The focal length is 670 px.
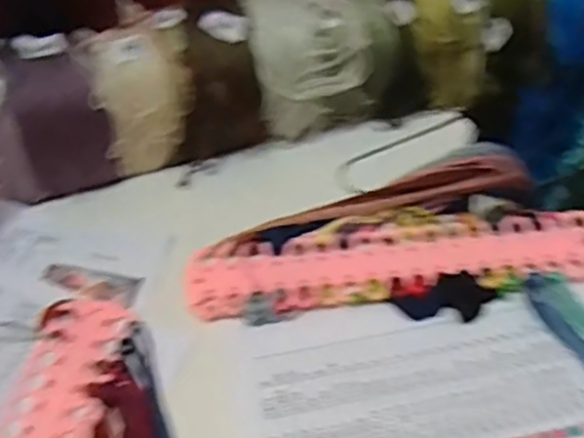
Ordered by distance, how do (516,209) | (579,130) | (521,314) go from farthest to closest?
(579,130), (516,209), (521,314)

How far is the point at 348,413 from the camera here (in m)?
0.401

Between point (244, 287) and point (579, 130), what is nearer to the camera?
point (244, 287)

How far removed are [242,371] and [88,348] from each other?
0.331 feet

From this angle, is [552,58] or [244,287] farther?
[552,58]

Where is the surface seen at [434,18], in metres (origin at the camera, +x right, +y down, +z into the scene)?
(0.108, -0.150, 0.508)

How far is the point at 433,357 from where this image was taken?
16.58 inches

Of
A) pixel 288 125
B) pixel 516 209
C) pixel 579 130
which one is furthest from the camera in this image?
pixel 579 130

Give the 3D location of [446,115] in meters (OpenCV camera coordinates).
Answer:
(0.131, -0.086, 0.564)

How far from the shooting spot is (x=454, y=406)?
1.308 ft

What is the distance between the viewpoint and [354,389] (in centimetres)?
41.1

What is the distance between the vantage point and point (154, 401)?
16.22 inches

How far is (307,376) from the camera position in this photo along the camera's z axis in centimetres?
42.0

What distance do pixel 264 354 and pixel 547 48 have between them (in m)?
0.347

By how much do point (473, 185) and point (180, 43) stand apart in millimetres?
235

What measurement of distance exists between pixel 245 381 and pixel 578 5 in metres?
0.399

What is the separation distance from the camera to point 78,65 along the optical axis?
1.591 ft

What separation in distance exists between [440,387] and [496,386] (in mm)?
36

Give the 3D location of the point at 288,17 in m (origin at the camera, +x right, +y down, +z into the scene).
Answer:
(-0.001, -0.144, 0.496)

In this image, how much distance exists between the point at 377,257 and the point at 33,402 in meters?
0.240

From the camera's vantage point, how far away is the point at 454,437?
1.266ft

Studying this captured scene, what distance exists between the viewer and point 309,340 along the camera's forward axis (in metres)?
0.433
